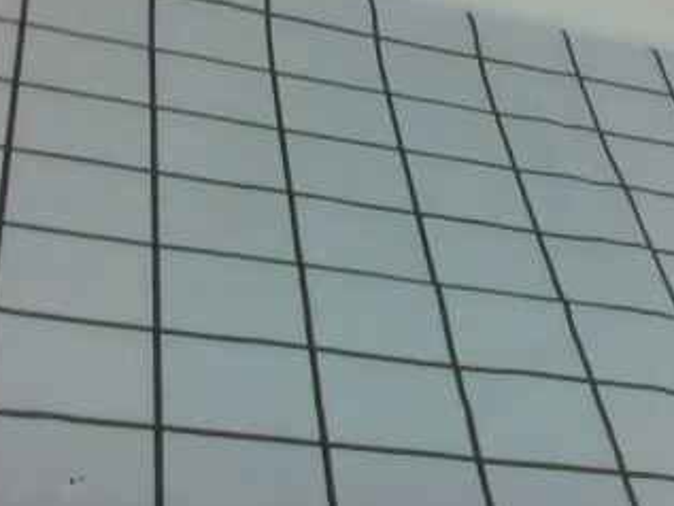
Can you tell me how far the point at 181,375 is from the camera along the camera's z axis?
38.2cm

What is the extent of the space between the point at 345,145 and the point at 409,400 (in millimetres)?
132

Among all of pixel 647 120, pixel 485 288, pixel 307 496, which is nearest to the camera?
pixel 307 496

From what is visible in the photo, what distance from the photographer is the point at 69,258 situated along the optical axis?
405 millimetres

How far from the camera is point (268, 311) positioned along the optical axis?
41.5 centimetres

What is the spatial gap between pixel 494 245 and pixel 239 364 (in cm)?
13.2

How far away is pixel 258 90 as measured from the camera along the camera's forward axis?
1.673ft

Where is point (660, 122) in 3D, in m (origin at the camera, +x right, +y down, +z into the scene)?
(0.149, -0.060, 0.591)

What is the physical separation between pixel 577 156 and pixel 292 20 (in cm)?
13.5

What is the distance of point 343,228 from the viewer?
461 millimetres

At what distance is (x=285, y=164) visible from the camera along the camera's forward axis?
479 millimetres

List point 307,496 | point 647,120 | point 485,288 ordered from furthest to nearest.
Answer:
point 647,120
point 485,288
point 307,496

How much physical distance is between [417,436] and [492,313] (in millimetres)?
74

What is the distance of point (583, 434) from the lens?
41.7 centimetres

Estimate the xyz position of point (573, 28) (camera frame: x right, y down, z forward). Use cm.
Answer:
(11.5, -10.9, 62.9)

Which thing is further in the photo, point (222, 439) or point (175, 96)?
point (175, 96)

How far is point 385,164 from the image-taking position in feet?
1.64

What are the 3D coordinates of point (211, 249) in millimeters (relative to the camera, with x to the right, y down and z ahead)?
(-42, -1, 430)

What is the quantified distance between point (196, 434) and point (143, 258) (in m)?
0.07

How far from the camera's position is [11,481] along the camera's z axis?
0.33 metres

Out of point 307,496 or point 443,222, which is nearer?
point 307,496

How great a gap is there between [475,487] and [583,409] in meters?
0.06

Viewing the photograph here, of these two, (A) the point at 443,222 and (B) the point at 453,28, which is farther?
(B) the point at 453,28
